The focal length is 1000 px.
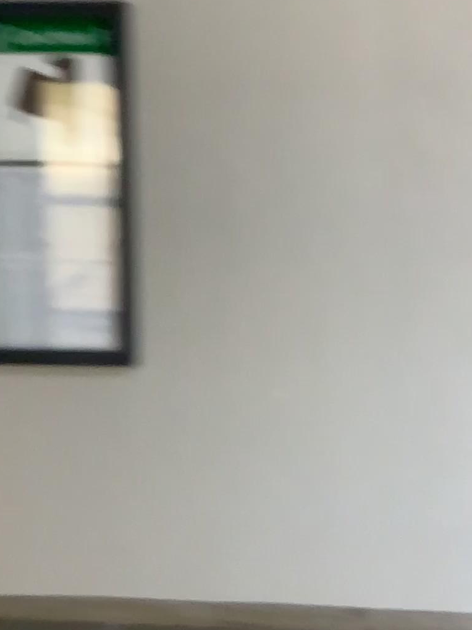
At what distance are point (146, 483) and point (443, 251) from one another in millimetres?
1226

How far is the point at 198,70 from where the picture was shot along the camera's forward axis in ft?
10.1

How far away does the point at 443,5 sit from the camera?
293 centimetres

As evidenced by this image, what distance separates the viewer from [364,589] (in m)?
3.29

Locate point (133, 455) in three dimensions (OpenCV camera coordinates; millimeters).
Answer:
(-335, 458, 3316)

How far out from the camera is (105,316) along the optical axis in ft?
10.6

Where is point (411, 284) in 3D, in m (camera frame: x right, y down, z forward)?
(0.55, -0.10, 3.09)

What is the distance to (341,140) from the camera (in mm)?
3047

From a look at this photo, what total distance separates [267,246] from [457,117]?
0.71 metres

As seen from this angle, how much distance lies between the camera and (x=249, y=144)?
10.1ft

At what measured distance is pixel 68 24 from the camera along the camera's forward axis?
3.08 metres

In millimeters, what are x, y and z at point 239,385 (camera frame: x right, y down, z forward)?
(13, 227, 3227)

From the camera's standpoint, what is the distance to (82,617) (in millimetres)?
3365

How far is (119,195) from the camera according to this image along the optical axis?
3.16 meters
